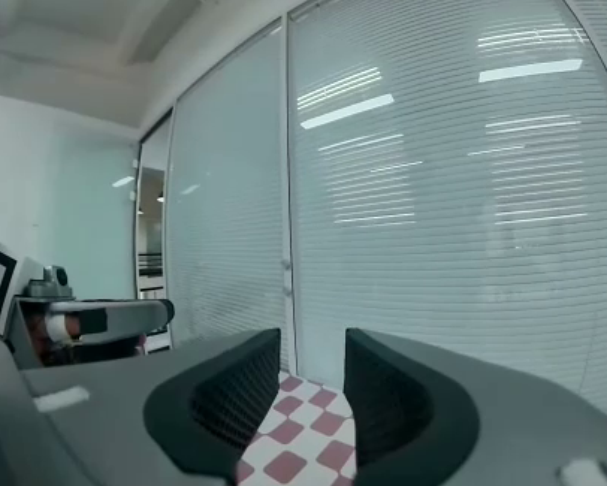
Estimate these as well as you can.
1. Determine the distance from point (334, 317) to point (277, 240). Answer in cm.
36.9 cm
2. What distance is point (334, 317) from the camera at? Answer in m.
0.771 m
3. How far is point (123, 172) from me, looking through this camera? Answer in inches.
85.6 in
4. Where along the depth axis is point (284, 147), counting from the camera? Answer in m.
0.862 m
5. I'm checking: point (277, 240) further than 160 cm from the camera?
No
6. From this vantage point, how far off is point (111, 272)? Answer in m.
2.127 m
